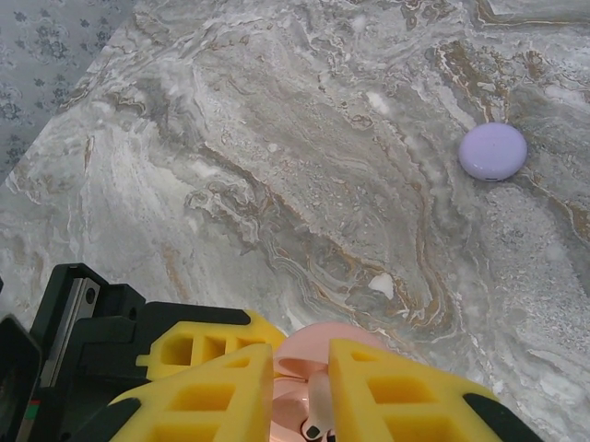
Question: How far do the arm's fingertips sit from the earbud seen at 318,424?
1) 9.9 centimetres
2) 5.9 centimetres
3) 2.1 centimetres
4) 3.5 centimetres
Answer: 4) 3.5 centimetres

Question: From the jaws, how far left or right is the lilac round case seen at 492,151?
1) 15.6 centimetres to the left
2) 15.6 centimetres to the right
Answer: 2) 15.6 centimetres to the right

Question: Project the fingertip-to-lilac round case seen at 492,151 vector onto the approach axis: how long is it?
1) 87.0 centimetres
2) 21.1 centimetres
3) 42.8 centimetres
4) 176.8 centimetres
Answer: 2) 21.1 centimetres

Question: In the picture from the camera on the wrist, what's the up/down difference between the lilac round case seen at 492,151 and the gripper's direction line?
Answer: 0.1 centimetres up

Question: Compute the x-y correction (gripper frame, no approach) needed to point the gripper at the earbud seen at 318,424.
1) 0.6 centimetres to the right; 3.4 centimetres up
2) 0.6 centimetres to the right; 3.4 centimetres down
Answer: 2) 0.6 centimetres to the right; 3.4 centimetres down

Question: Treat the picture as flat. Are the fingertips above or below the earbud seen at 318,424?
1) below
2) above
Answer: 2) above

